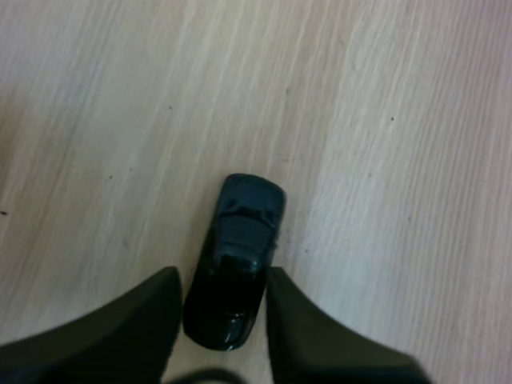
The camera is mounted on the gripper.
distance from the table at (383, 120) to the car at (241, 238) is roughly 9.0 centimetres
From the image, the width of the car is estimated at 2.6 centimetres.
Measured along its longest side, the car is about 6.8 centimetres.
